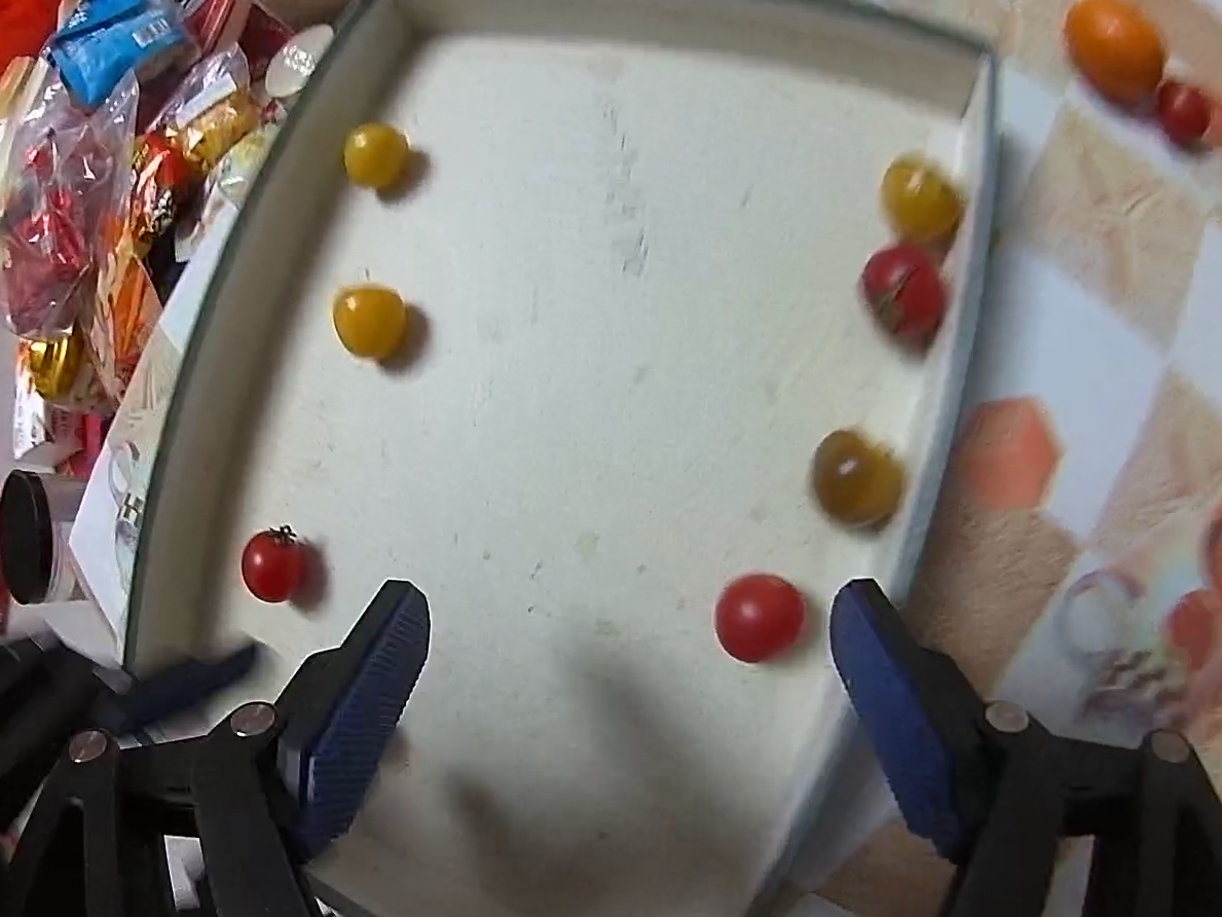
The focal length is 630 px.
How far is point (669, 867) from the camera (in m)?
0.147
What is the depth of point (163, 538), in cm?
16.9
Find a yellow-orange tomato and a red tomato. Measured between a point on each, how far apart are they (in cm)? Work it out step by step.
Yellow-orange tomato: pixel (1103, 50), depth ≈ 13.1 cm
Red tomato: pixel (760, 607), depth ≈ 14.0 cm
Offset in the image plane ≈ 20.1 cm
Depth offset = 14.0 - 13.1 = 0.9 cm
Distance = sqrt(offset in the image plane^2 + depth offset^2) = sqrt(20.1^2 + 0.9^2) = 20.1 cm
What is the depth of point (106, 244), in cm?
34.3
